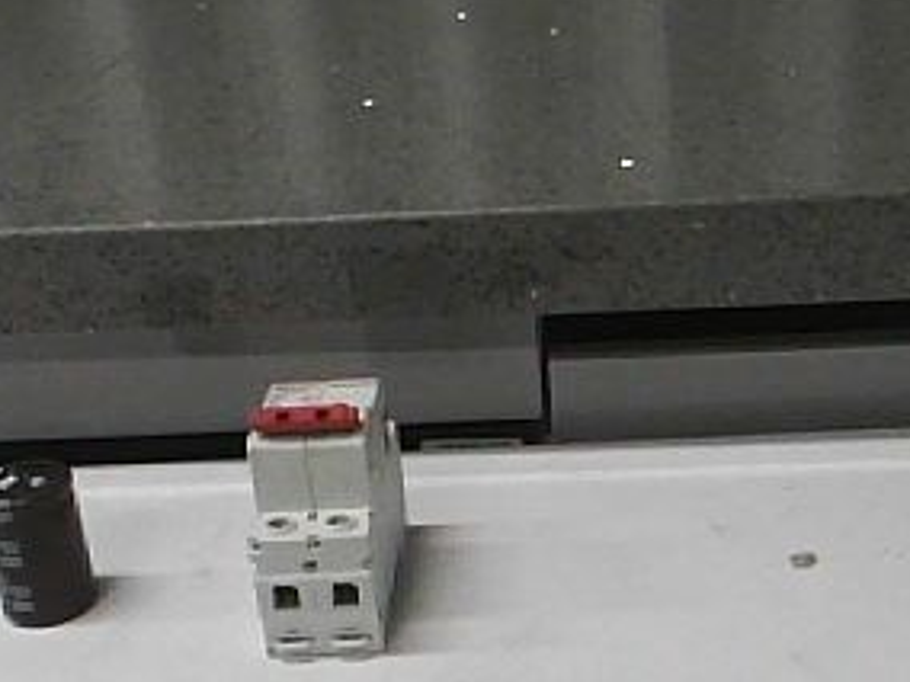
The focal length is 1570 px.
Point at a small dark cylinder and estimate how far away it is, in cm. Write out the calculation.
Pixel: (30, 520)
Edge pixels: (16, 463), (58, 624)
Size in pixels = sqrt((58 - 16)**2 + (624 - 463)**2) = 166 px
Actual size ~ 5.3 cm
Depth = focal length * actual size / size in pixels = 1570 * 5.3 / 166 = 50.1 cm
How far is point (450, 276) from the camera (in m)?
0.543
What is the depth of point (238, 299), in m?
0.548
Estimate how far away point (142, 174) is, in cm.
60.2
